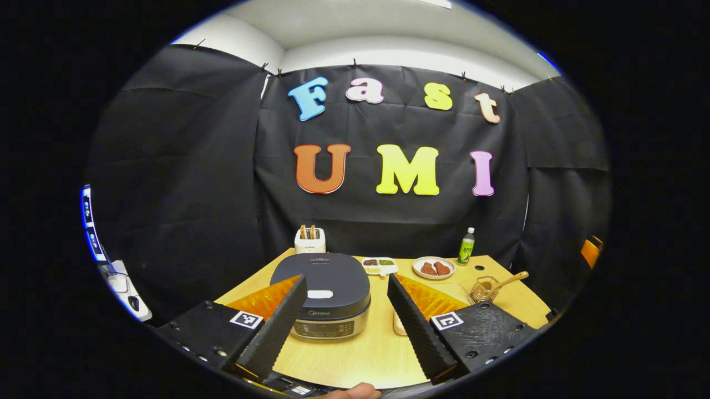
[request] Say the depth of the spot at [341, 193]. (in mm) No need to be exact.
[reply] 902 millimeters
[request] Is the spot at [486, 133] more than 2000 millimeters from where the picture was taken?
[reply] No
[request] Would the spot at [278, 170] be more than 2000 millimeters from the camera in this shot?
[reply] No
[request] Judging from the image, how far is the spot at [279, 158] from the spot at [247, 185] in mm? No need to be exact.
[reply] 243 millimeters
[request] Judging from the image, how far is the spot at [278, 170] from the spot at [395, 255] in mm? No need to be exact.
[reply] 818 millimeters
